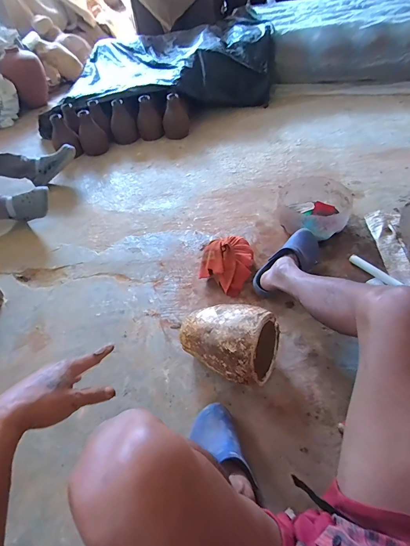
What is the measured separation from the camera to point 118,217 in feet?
4.228

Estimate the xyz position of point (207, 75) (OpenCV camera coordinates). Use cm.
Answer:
(1.7, -114.4, 181.3)

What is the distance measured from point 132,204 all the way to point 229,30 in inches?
59.53

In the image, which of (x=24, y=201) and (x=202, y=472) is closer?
(x=202, y=472)

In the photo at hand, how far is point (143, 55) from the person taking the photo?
6.640 ft

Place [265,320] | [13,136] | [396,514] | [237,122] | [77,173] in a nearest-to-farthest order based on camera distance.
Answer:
[396,514]
[265,320]
[77,173]
[237,122]
[13,136]

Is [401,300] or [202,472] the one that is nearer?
[202,472]

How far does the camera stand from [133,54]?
2051 millimetres

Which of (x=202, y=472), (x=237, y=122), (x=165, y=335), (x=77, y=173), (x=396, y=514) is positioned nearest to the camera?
(x=202, y=472)

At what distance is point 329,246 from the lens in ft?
3.498

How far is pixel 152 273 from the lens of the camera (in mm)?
1068

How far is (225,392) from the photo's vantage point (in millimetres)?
783

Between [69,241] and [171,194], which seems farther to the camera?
[171,194]

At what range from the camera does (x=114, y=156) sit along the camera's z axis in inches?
66.19

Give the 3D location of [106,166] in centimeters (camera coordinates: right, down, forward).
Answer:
(-51.1, -55.3, 162.6)

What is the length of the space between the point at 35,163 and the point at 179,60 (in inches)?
41.07

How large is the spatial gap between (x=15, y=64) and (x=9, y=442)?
2.641m

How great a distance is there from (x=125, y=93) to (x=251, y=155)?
74.4 centimetres

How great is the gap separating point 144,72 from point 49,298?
1.548 meters

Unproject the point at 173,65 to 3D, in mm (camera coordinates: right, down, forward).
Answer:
(-182, -1195, 1805)

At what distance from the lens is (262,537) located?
34.9cm

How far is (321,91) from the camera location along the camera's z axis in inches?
83.73

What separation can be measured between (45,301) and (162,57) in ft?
5.709
